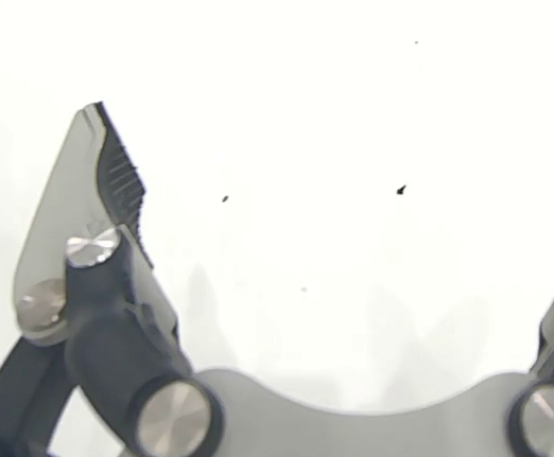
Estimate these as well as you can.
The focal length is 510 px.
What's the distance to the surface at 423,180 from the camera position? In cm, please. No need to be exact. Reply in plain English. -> From the lens, the surface at 423,180 is about 28 centimetres away.
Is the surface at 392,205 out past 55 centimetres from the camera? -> No.
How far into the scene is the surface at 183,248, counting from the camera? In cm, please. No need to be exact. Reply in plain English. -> Looking through the camera, the surface at 183,248 is about 26 centimetres away.
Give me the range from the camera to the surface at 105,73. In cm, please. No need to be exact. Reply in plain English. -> The estimated depth of the surface at 105,73 from the camera is 30 centimetres.
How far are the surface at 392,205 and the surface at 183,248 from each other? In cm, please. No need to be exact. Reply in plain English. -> A straight line from the surface at 392,205 to the surface at 183,248 would be 10 centimetres long.
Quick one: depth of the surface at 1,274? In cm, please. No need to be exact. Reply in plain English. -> Judging by eye, the surface at 1,274 is 26 centimetres from the camera.
